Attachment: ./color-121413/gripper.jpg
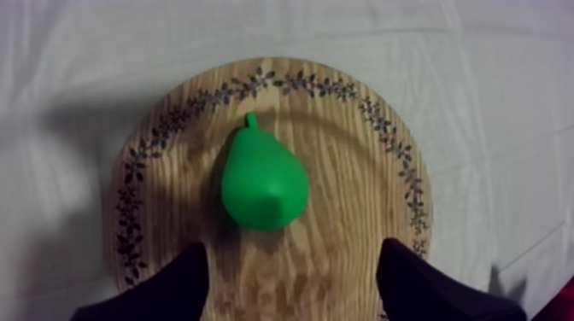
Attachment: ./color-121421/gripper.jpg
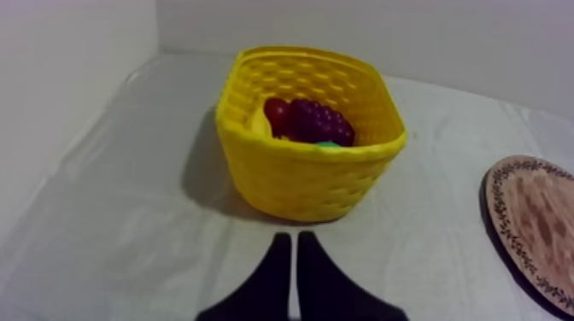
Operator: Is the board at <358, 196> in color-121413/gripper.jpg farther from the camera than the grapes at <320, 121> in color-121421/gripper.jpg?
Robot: No.
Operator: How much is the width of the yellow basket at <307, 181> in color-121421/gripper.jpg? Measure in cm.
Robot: ~17.6 cm.
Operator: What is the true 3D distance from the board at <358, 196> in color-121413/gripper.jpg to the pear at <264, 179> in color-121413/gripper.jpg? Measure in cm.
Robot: ~11.6 cm.
